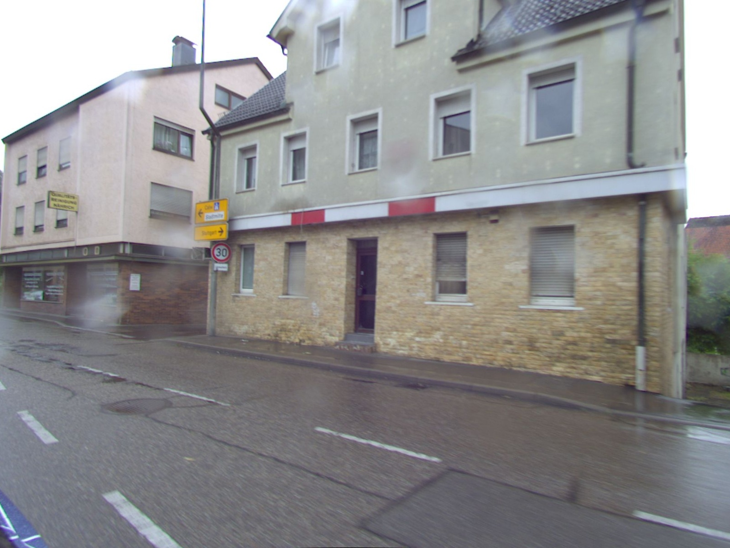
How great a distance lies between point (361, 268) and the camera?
11693 millimetres

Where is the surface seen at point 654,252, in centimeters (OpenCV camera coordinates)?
(479, -35, 765)

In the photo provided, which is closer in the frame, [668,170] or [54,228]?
[668,170]

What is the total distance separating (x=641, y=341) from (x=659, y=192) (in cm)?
240

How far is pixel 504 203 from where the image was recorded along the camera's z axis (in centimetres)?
885

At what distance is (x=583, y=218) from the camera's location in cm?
829

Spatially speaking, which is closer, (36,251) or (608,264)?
(608,264)

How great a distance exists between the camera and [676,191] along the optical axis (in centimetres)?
751

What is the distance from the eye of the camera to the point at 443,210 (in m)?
9.55

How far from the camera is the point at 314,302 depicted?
11905 millimetres

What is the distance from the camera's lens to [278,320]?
1264 centimetres

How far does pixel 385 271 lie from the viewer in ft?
35.0

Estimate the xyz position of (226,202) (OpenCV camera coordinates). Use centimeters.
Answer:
(-407, -204, 1327)

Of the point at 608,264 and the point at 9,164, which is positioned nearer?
the point at 608,264

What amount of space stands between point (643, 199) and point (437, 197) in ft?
12.1

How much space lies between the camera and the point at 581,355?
26.8 feet

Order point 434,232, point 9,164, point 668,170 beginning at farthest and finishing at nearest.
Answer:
point 9,164
point 434,232
point 668,170

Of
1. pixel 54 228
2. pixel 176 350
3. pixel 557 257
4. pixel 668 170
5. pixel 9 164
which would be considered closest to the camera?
pixel 668 170

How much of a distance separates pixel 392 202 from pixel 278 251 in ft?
13.2

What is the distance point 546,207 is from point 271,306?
7.69 m

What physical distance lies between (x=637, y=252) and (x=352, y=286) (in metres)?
6.23

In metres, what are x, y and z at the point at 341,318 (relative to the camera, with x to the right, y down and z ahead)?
(-0.60, 1.07, 11.37)

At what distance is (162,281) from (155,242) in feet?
5.35
